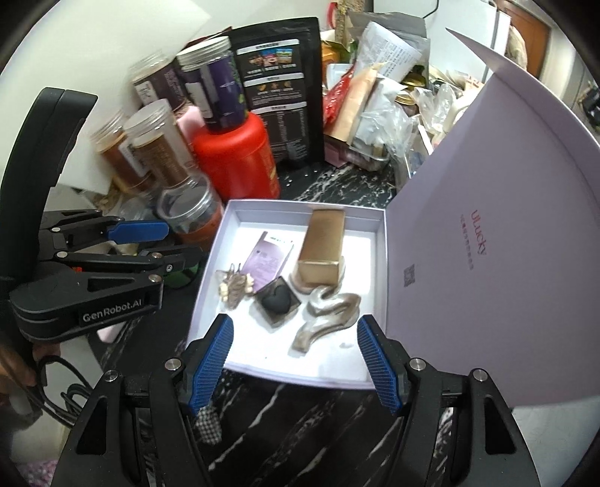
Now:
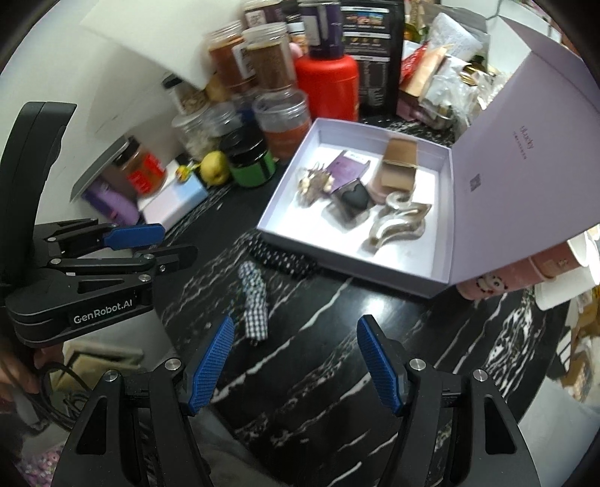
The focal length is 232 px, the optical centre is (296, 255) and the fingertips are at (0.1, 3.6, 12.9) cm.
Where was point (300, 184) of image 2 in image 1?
[219, 292]
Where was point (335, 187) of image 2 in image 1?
[255, 288]
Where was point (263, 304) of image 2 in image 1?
[211, 408]
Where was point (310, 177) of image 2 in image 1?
[228, 282]
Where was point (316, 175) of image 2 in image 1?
[234, 279]
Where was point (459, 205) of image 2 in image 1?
[391, 298]
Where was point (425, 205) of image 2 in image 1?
[355, 295]
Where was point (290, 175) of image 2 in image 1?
[209, 278]
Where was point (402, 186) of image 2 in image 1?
[326, 280]
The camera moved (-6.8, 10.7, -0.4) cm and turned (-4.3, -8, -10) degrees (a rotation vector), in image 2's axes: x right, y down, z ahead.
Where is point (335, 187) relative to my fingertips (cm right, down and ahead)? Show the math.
In image 1: (255, 288)
Lens distortion: small
Corrected for the turn = (255, 288) rotated by (4.3, 8, 10) degrees = (284, 265)
Parallax in y = 265 - 187 = 78 px
Pixels from centre = 265 - 255 = 10 px
Depth = (focal length * move down - pixels from centre * move ahead) / parallax = (232 * 10.7 - 10 * (-0.4)) / 78 = (2482.4 - (-4)) / 78 = 2486.4 / 78 = 31.9 cm
Right of the camera ~ 5.6 cm
Down from the camera ~ -9.8 cm
Offset = (right, down, depth) - fingertips = (5.6, -9.8, 31.9) - (0.1, 3.6, 12.9) = (5.5, -13.4, 19.0) cm
Would the fingertips close on that exact spot? no
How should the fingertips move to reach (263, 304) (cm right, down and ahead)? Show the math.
In image 1: (211, 408)
Lens distortion: too large to triangulate
Estimated depth ~ 25.9 cm
Right of the camera = (x - centre x) * depth / focal length = (263 - 296) * 25.9 / 232 = -3.7 cm
Down from the camera = (y - centre y) * depth / focal length = (304 - 255) * 25.9 / 232 = 5.5 cm
Offset = (right, down, depth) - fingertips = (-3.7, 5.5, 25.9) - (0.1, 3.6, 12.9) = (-3.8, 1.9, 13.0) cm
Would the fingertips close on that exact spot? no
